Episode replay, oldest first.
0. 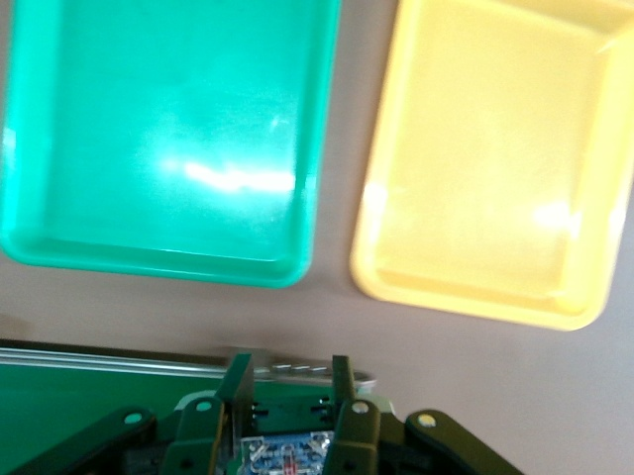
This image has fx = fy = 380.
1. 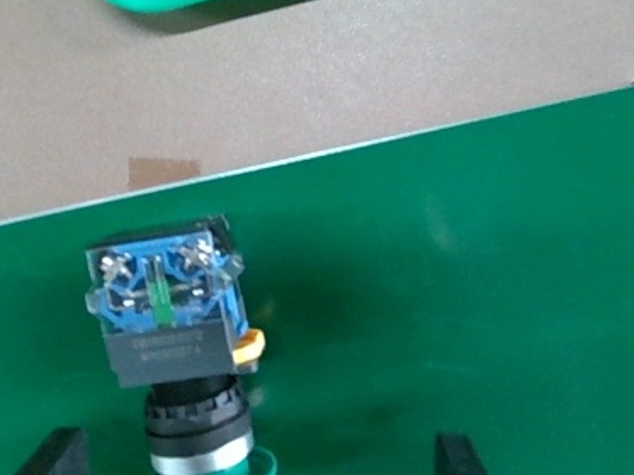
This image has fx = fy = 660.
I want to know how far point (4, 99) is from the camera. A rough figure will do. Close to 26 centimetres.
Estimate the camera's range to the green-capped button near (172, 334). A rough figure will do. 16 centimetres, roughly.
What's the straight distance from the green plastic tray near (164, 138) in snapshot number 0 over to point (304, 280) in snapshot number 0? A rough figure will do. I get 18 centimetres.
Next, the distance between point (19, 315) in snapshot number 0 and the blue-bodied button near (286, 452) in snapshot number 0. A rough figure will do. My estimate is 32 centimetres.
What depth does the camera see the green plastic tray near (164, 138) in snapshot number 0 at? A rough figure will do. Its depth is about 34 centimetres.
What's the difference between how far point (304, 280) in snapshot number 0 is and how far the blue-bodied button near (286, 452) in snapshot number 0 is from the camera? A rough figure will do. Approximately 24 centimetres.
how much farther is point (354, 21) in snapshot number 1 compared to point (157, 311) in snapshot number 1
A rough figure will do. 10 centimetres farther.
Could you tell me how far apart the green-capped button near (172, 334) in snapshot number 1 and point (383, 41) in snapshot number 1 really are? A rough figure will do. About 15 centimetres, straight-line.
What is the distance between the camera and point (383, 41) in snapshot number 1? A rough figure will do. Its depth is about 25 centimetres.
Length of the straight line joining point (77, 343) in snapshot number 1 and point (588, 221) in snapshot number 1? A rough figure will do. Estimated: 16 centimetres.
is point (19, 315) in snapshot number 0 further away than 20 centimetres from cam Yes.
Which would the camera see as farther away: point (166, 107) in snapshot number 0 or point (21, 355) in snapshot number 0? Point (166, 107) in snapshot number 0 is further.
